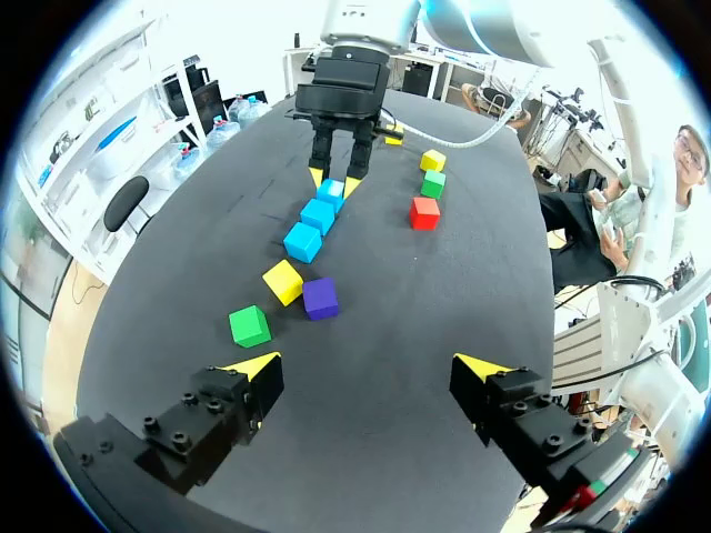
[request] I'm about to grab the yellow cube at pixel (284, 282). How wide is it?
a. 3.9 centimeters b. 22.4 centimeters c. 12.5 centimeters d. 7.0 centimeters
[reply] a
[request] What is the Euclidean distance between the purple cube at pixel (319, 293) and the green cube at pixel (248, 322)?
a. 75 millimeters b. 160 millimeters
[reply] a
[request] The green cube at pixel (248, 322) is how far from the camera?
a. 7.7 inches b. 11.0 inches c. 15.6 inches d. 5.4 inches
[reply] a
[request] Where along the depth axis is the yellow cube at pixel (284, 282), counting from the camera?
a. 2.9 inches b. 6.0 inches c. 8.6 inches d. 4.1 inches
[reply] c
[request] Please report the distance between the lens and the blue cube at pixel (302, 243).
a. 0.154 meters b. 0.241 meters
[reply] b
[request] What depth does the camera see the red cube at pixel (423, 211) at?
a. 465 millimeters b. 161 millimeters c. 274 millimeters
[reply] c
